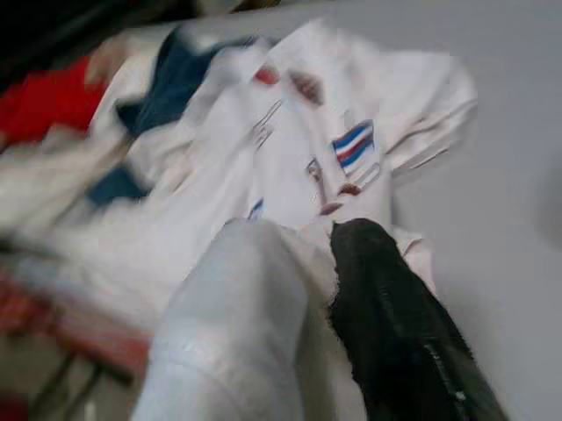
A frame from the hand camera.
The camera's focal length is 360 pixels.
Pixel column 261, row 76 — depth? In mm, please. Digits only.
382

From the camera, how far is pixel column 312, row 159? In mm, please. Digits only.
283

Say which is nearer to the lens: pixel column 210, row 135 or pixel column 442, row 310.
pixel column 442, row 310

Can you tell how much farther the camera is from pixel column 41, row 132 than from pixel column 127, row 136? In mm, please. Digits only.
81

